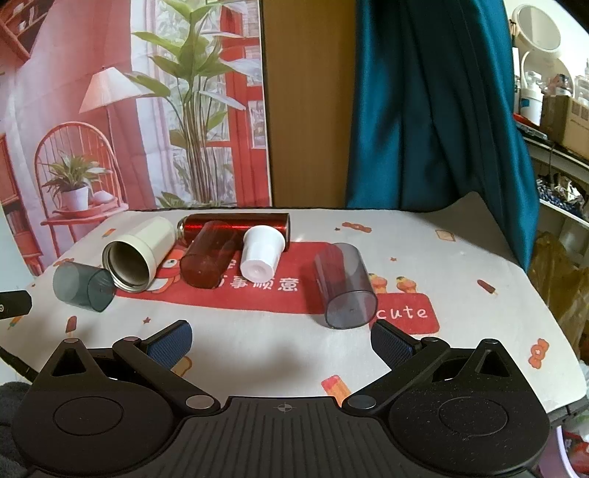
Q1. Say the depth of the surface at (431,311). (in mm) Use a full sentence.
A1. Along the camera's viewing axis, the surface at (431,311) is 319 millimetres out.

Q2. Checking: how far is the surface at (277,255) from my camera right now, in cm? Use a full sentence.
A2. The surface at (277,255) sits 39.8 centimetres from the camera.

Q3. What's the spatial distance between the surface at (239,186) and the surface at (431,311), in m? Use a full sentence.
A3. The distance of the surface at (239,186) from the surface at (431,311) is about 0.663 metres.

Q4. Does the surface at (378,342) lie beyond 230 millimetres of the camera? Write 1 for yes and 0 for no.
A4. 0

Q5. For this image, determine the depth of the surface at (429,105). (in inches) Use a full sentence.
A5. The surface at (429,105) has a depth from the camera of 15.6 inches.

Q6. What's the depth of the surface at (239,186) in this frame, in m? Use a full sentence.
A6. The distance from the camera to the surface at (239,186) is 0.819 metres.

